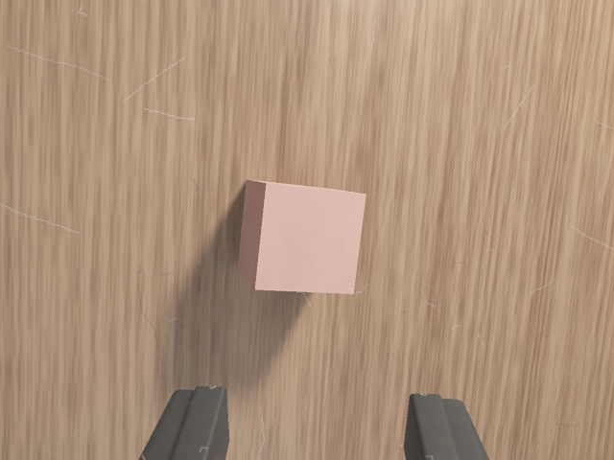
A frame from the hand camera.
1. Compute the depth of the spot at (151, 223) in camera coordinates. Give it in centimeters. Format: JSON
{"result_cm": 25.4}
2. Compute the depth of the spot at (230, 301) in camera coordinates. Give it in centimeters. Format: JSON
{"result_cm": 27.0}
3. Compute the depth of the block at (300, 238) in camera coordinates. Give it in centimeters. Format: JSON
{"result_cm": 22.8}
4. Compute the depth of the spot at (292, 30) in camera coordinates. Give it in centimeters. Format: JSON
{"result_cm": 26.2}
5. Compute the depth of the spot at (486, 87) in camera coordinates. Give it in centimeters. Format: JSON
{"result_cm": 29.8}
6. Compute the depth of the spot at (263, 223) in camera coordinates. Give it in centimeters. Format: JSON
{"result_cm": 22.2}
